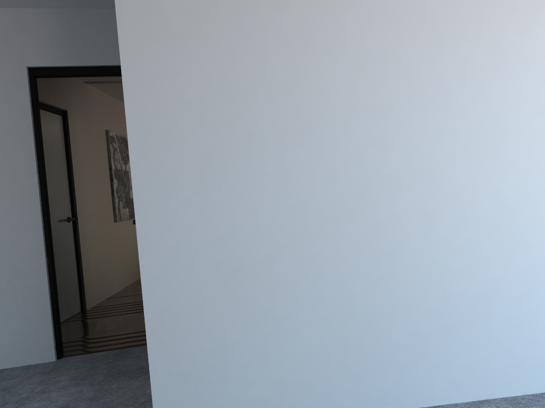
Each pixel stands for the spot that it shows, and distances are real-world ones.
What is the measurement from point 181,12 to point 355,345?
1.70 m

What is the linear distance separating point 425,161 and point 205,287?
1.16 metres

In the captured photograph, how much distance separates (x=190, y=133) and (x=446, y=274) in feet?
4.42

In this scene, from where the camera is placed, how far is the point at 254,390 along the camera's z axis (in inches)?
87.3

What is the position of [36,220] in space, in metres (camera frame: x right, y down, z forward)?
(-1.65, 0.11, 3.57)

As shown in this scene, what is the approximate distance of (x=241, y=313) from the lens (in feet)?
7.25

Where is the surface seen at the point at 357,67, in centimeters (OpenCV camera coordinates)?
(39, -63, 217)

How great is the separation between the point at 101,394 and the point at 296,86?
2.06 meters

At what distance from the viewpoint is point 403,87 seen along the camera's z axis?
2.16 meters

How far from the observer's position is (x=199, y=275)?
221 cm

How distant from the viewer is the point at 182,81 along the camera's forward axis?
219cm

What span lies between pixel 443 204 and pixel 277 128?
0.85 m

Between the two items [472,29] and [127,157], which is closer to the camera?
[472,29]

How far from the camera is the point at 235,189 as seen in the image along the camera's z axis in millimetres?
2194

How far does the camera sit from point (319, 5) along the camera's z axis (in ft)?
7.09

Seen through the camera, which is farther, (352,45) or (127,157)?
(127,157)

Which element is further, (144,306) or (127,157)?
(127,157)

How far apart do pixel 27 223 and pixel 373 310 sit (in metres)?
2.59

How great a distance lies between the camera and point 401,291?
2.19m

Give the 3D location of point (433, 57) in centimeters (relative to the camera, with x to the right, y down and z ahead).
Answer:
(75, -69, 215)

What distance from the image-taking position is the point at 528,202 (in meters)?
2.16
